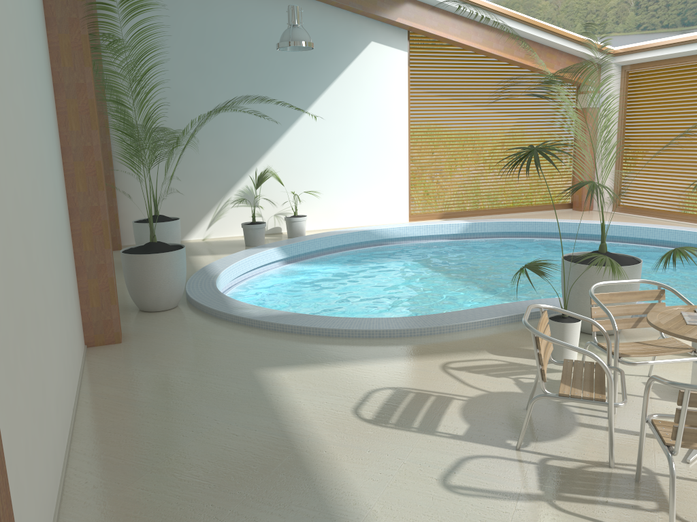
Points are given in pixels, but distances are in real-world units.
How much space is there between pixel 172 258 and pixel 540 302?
375 centimetres

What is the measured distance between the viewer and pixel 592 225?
11.0 meters

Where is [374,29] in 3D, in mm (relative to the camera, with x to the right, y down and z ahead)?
(469, -4261, 11099)

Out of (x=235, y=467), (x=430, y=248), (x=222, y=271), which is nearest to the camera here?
(x=235, y=467)

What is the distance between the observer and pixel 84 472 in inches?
130

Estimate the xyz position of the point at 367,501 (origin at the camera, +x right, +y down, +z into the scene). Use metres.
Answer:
(0.09, 1.19, 2.97)

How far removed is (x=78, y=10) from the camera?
189 inches

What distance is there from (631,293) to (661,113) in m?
9.34

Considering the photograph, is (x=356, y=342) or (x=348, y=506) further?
(x=356, y=342)

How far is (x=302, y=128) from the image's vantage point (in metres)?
11.0

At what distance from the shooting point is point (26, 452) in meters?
2.42

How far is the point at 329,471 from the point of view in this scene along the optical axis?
10.7 ft

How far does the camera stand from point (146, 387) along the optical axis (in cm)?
441

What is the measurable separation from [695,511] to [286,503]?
194cm

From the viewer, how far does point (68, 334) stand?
419 cm

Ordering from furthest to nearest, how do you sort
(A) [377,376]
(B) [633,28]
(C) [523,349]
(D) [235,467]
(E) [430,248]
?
1. (B) [633,28]
2. (E) [430,248]
3. (C) [523,349]
4. (A) [377,376]
5. (D) [235,467]

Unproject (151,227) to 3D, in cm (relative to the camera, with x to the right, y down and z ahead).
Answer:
(-207, -35, 634)

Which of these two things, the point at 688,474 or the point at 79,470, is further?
the point at 79,470

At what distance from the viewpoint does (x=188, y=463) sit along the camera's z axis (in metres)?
3.36

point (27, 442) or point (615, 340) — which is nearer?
point (27, 442)

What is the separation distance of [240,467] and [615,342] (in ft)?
7.80

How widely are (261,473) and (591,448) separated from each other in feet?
6.08

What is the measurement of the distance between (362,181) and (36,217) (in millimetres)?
8610
